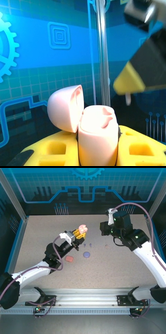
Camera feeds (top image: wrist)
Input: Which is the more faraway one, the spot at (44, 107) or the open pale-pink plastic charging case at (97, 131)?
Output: spot at (44, 107)
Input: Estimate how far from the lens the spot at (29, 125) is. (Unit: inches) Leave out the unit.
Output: 22.9
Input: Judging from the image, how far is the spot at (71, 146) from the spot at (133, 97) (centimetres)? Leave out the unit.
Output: 74.5
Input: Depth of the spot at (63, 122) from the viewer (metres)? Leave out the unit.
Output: 0.073
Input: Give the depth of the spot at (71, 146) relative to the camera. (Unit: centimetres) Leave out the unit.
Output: 6.9
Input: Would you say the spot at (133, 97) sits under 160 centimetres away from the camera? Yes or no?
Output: Yes.
